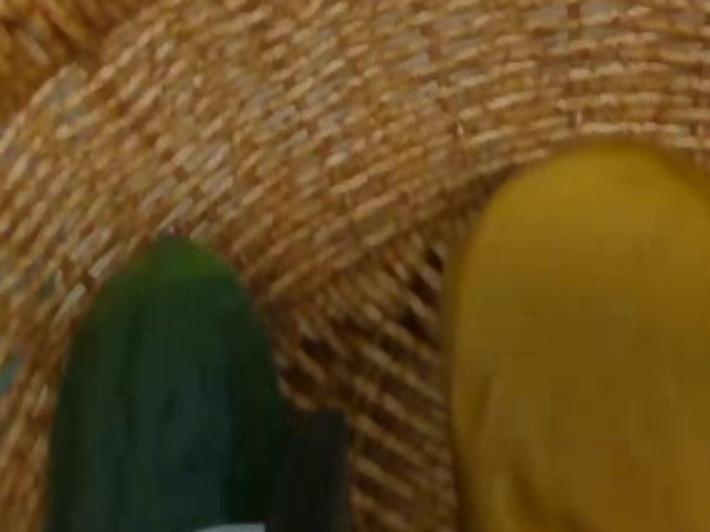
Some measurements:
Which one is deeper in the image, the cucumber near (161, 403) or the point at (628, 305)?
the cucumber near (161, 403)
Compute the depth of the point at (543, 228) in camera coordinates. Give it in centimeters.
19.7 centimeters
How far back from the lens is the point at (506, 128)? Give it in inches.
9.7 inches
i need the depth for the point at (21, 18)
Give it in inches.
8.4 inches
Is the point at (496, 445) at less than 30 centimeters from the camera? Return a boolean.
true
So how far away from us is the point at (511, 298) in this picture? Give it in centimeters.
19.5 centimeters
